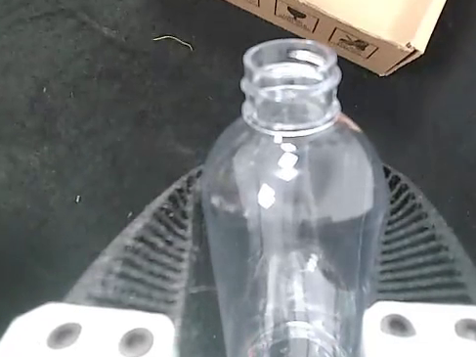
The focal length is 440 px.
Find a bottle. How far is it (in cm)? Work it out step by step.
Position in the image: (295, 198)
Opposite edges: (203, 199), (386, 199)
Apparent size = 386 - 203 = 183 px
Physical size ≈ 5.3 cm
Distance = focal length · physical size / apparent size = 440 · 5.3 / 183 = 12.7 cm
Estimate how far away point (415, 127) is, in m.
0.251
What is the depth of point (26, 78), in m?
0.241
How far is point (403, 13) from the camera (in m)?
0.252
